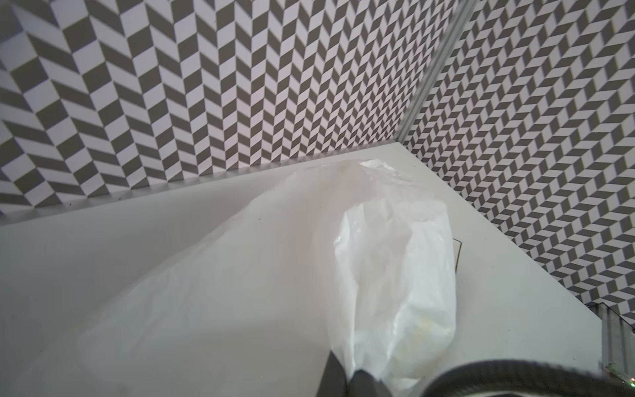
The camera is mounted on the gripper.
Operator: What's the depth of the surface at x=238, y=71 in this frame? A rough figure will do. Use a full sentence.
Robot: The camera is separated from the surface at x=238, y=71 by 349 millimetres.
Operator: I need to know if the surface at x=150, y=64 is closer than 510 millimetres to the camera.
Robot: yes
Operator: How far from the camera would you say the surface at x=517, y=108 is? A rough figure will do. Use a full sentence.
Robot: The scene depth at the surface at x=517, y=108 is 579 millimetres.
